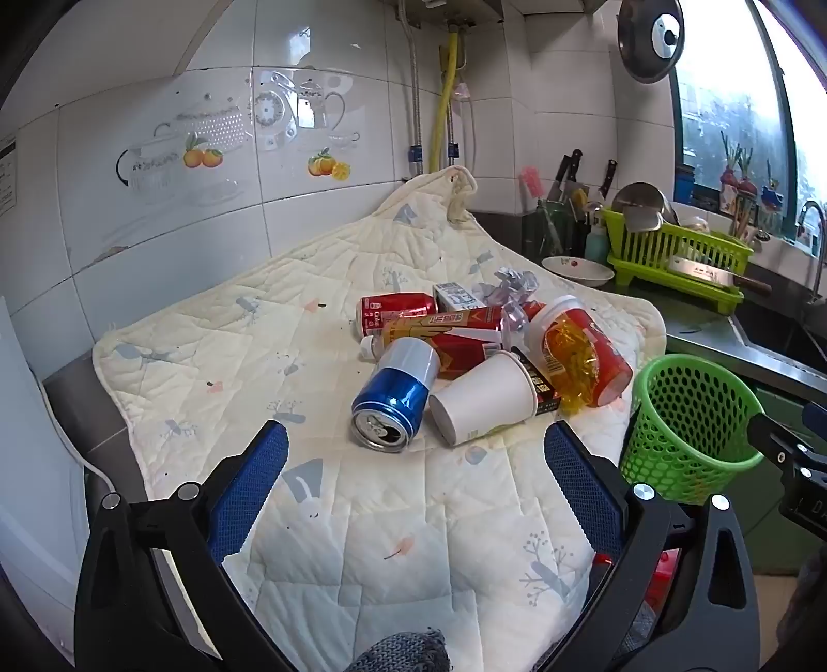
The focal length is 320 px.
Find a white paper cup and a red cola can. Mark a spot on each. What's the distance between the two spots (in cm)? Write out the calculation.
White paper cup: pixel (483, 396), depth ~ 27.4 cm
Red cola can: pixel (399, 309), depth ~ 43.8 cm
Offset in the image plane ~ 12.1 cm
Depth offset = 43.8 - 27.4 = 16.4 cm
Total distance = sqrt(offset in the image plane**2 + depth offset**2) = sqrt(12.1**2 + 16.4**2) = 20.4 cm
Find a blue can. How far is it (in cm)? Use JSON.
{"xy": [399, 393], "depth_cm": 27.2}
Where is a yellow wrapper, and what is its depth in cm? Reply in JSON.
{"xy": [570, 362], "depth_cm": 30.1}
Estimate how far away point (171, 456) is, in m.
0.26
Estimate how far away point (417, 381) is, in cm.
29.1
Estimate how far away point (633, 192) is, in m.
0.60
